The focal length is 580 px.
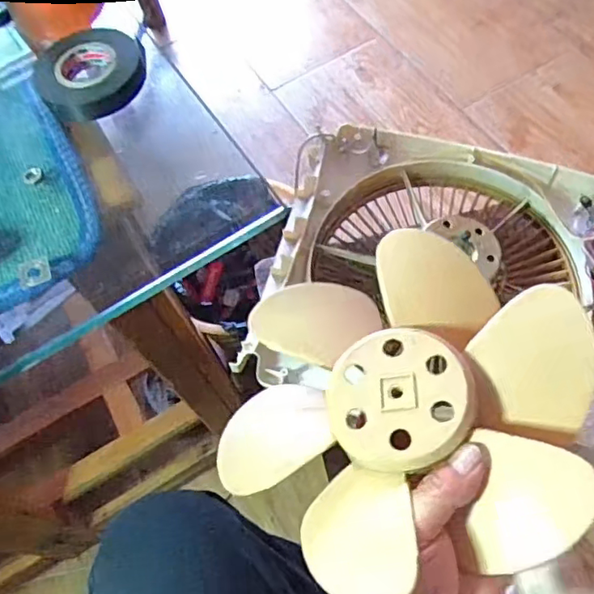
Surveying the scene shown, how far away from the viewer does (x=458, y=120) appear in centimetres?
123.3

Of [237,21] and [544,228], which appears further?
[237,21]

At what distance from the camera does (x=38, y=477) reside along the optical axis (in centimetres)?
95.9

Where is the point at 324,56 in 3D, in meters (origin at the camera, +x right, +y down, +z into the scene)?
(0.064, -0.564, 1.353)

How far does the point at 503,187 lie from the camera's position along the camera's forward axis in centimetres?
63.3

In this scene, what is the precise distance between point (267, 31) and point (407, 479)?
4.532ft

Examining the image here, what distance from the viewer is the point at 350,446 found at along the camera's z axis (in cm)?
34.9

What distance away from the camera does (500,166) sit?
2.094ft

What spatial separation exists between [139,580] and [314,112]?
1.078 meters

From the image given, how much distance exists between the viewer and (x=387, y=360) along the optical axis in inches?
14.32

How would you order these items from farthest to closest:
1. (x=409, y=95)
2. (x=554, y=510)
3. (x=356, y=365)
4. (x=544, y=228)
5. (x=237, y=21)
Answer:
(x=237, y=21), (x=409, y=95), (x=544, y=228), (x=356, y=365), (x=554, y=510)

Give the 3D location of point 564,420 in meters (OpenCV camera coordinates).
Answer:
(0.156, 0.072, 0.337)

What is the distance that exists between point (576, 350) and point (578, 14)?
129.9 cm

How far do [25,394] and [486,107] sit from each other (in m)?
1.108

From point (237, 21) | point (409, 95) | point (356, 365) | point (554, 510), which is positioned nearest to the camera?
point (554, 510)

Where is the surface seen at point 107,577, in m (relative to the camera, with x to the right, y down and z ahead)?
(-0.131, 0.193, 0.397)

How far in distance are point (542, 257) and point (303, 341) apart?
0.355 metres

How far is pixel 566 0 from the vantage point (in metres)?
1.351

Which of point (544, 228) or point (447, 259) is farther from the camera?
point (544, 228)

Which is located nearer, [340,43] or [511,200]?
[511,200]

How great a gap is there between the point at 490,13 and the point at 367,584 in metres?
1.403

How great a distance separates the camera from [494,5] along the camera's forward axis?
137.1cm

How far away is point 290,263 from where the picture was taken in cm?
59.5
